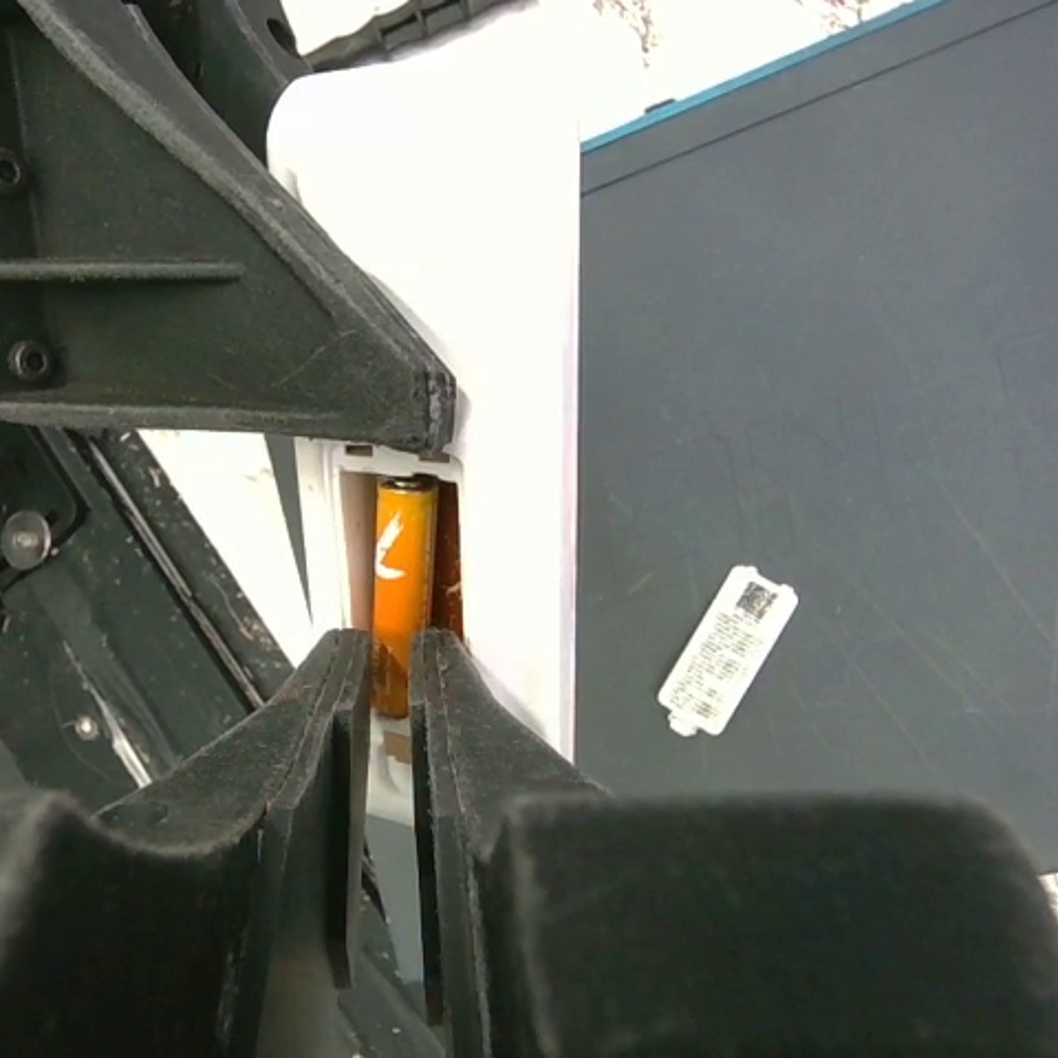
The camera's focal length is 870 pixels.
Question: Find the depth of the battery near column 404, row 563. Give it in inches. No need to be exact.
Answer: 5 inches.

